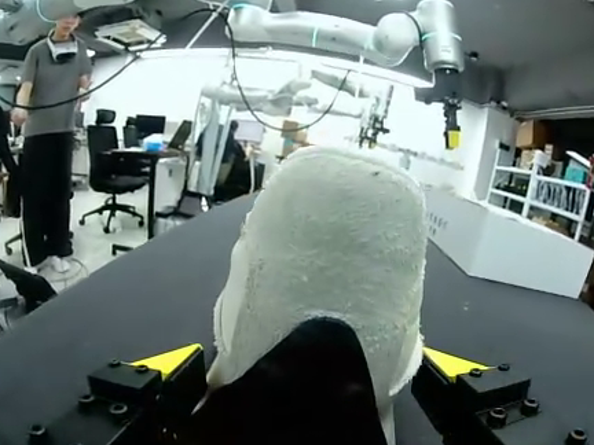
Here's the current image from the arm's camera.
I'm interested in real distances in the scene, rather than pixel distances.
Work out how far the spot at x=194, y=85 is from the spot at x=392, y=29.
4.91 m
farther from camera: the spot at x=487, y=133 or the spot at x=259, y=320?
The spot at x=487, y=133
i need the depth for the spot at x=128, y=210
2.52 m
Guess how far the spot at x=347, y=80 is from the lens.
1.49 m
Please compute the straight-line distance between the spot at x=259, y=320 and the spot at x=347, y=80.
1.66 m
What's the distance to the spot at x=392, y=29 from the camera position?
0.54 m
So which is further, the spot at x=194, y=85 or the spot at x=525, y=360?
The spot at x=194, y=85
